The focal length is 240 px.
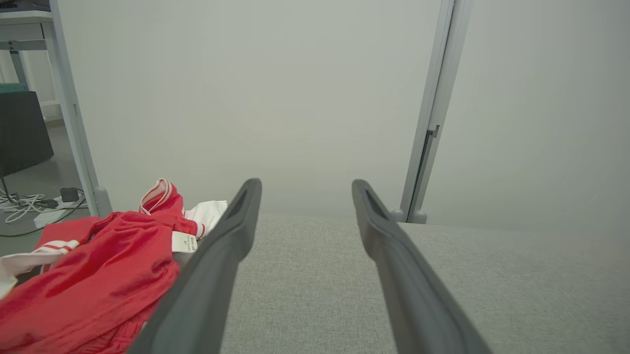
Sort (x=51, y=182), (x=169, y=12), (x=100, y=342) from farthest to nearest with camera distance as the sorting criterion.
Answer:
(x=51, y=182)
(x=169, y=12)
(x=100, y=342)

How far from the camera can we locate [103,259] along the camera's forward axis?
0.229 meters

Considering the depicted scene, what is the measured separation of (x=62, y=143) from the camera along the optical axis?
176.1cm

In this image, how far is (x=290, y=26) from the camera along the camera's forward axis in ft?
1.863

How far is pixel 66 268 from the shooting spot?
220mm

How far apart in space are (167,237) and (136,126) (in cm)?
56.6

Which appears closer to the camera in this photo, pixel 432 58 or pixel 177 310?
pixel 177 310

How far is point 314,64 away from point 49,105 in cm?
305.9

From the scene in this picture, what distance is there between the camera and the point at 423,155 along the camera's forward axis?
0.675 metres

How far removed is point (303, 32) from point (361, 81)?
18.1 centimetres

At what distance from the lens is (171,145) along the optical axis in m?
0.688

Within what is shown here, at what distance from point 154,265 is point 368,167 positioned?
1.817ft

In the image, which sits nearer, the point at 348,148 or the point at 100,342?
the point at 100,342

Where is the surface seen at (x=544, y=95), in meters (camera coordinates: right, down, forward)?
(0.578, -0.192, 0.583)

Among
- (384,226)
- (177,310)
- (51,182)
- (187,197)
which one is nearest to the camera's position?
(177,310)

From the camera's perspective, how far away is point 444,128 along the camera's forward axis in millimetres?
632

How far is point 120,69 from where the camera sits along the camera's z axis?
0.617m

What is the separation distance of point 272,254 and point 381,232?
0.290 meters

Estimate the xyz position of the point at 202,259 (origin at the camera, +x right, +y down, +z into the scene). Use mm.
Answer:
(-32, 25, 68)

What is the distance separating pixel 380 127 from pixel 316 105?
178 mm

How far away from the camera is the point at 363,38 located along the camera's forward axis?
0.569m

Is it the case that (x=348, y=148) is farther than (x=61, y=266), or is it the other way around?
(x=348, y=148)

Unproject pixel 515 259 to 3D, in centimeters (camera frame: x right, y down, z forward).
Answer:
(29.8, 13.3, 34.8)
